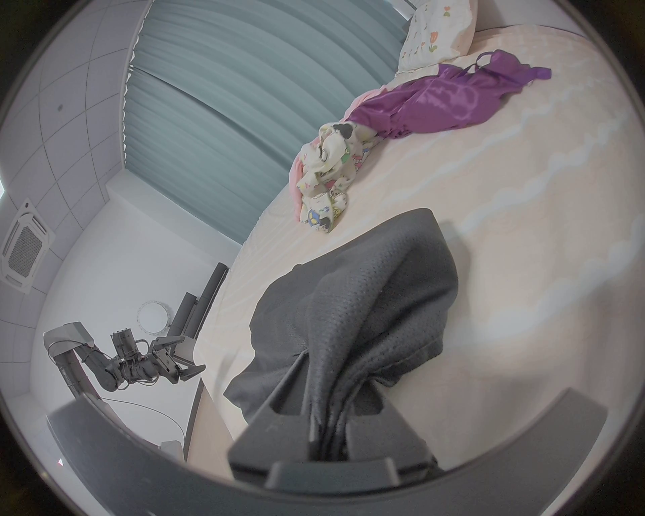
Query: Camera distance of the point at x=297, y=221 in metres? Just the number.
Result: 0.44
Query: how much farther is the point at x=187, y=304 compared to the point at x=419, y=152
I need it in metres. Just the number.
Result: 1.82
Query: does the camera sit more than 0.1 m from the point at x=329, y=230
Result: yes
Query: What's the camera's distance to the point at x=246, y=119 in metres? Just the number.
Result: 1.23
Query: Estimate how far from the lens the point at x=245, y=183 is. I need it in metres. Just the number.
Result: 1.82
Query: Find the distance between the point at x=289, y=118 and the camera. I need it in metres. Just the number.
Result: 1.22
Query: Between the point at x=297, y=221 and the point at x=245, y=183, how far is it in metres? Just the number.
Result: 1.78
